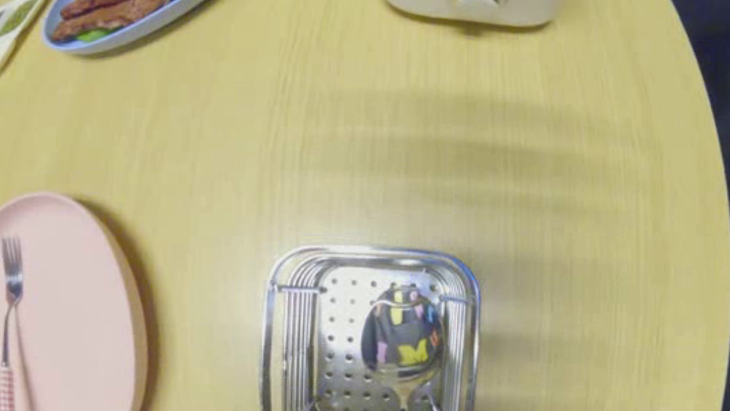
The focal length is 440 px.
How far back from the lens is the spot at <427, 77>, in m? 0.286 m
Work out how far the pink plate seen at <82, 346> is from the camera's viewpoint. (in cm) 24.5 cm
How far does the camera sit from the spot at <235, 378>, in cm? 24.1 cm
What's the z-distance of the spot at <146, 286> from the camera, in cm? 25.9 cm
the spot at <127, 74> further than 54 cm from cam No
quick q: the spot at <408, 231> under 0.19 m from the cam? No
